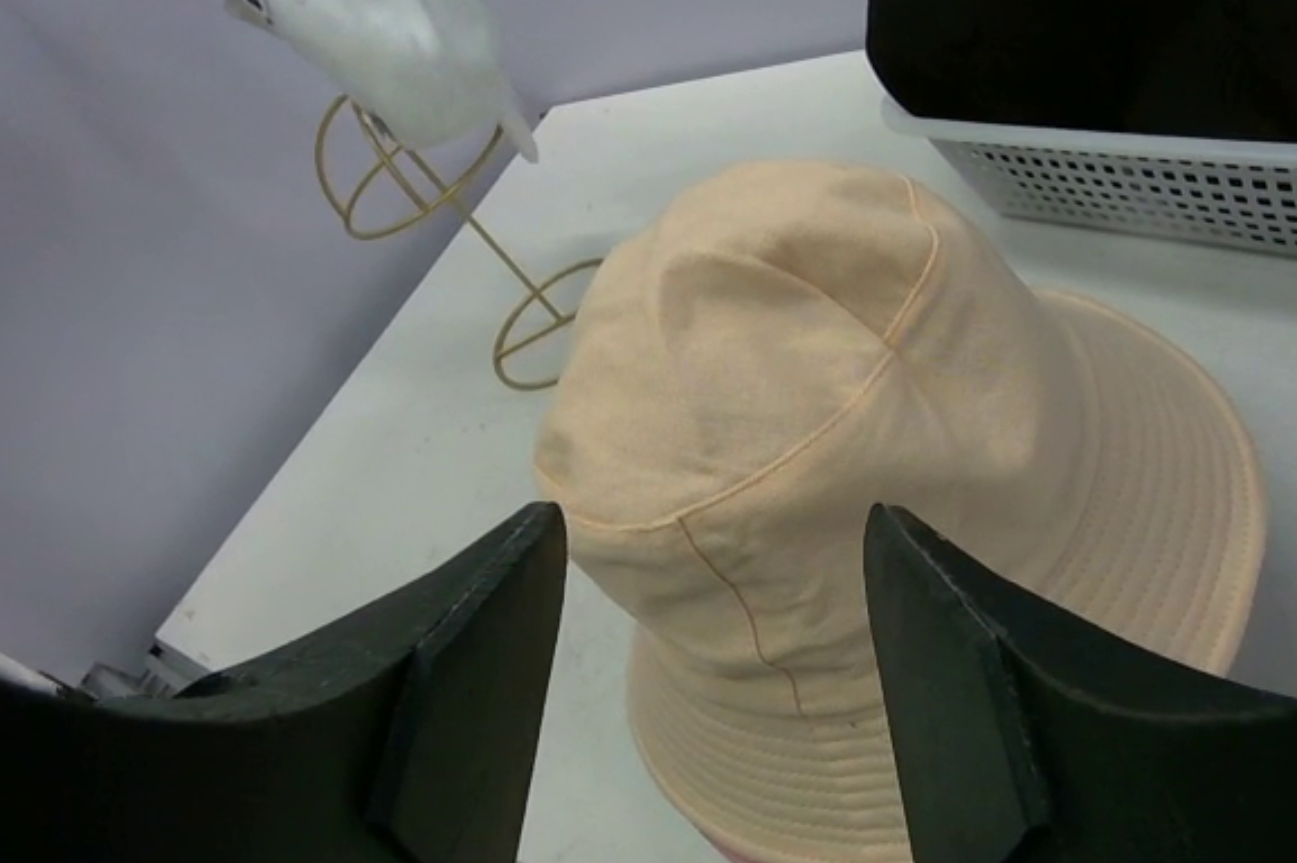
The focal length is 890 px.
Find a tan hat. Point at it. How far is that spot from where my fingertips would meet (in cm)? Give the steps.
Where the fingertips would meet: at (697, 501), depth ~ 14.9 cm
Tan hat: at (832, 419), depth ~ 23.4 cm
Forward = object depth - fingertip depth = 23.4 - 14.9 = 8.5 cm
Right of the fingertips ~ 3.4 cm
Down from the fingertips ~ -1.1 cm
Distance = sqrt(forward**2 + right**2 + down**2) = sqrt(8.5**2 + 3.4**2 + (-1.1)**2) = 9.2 cm
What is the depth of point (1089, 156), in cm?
45.6
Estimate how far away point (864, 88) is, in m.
0.76
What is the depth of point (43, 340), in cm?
72.5
